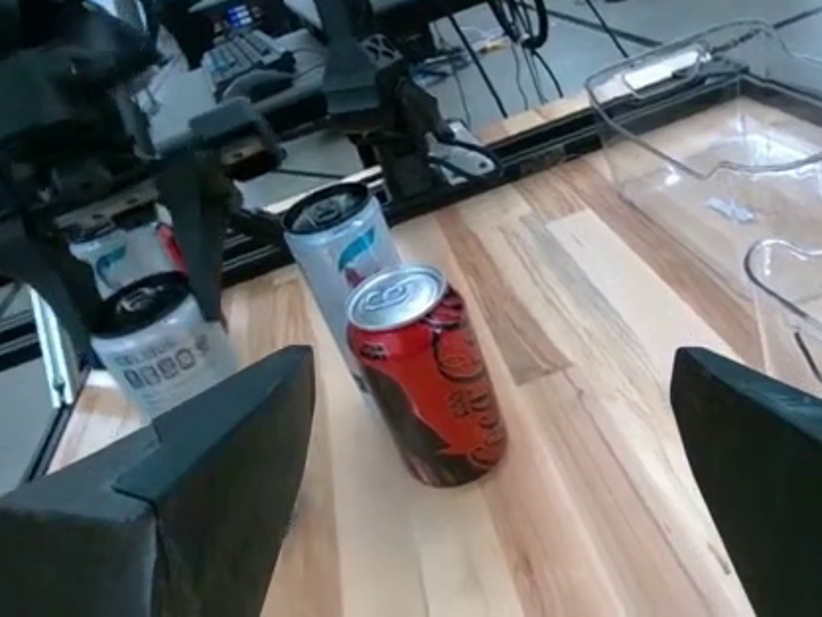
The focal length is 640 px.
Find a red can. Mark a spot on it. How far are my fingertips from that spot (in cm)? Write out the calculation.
Where the fingertips would meet: pixel (498, 375), depth ≈ 10.9 cm
Red can: pixel (428, 377), depth ≈ 32.3 cm
Ahead = object depth - fingertip depth = 32.3 - 10.9 = 21.4 cm
Right of the fingertips ≈ -1.4 cm
Down from the fingertips ≈ 3.7 cm
Distance = sqrt(ahead^2 + right^2 + down^2) = sqrt(21.4^2 + (-1.4)^2 + 3.7^2) = 21.8 cm
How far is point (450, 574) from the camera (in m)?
0.328
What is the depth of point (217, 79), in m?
1.226
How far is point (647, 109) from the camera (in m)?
0.693
